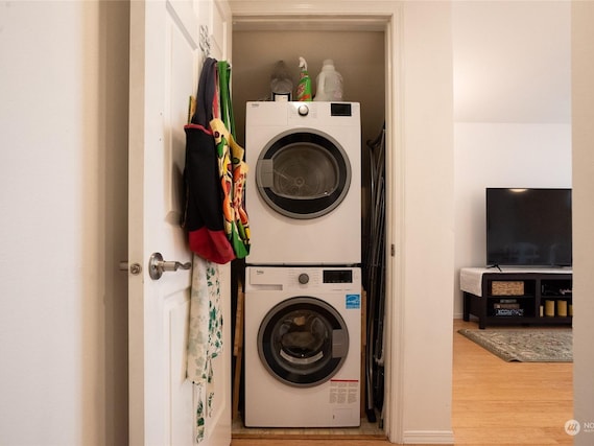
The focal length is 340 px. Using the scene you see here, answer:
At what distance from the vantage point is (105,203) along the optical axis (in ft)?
2.64

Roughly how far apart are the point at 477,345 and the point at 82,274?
11.6 ft

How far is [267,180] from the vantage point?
1.86 metres

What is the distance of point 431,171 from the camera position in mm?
1712

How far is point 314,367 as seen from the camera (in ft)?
6.08

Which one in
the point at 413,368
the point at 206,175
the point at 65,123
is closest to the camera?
the point at 65,123

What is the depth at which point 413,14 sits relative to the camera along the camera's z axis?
1.72m

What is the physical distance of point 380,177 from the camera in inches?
80.6

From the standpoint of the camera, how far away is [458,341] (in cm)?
338

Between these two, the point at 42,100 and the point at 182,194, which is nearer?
the point at 42,100

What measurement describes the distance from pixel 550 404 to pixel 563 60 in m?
2.78

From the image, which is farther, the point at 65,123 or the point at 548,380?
the point at 548,380

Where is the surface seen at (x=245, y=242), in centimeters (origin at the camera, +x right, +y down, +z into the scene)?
(-20, 8, 133)

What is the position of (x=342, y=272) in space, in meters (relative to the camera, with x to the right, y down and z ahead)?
(0.25, 0.27, 1.85)

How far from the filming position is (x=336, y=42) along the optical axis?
2.11m

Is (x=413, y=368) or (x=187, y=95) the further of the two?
(x=413, y=368)

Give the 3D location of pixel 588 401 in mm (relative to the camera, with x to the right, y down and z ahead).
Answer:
(627, 384, 709)

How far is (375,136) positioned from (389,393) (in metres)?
1.83

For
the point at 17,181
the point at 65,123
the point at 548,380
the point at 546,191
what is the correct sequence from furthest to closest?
the point at 546,191, the point at 548,380, the point at 65,123, the point at 17,181

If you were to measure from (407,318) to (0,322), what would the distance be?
5.21ft

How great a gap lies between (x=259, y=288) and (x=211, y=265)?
2.31 feet

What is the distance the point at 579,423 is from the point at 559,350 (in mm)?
2991

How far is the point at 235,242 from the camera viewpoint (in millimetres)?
1164
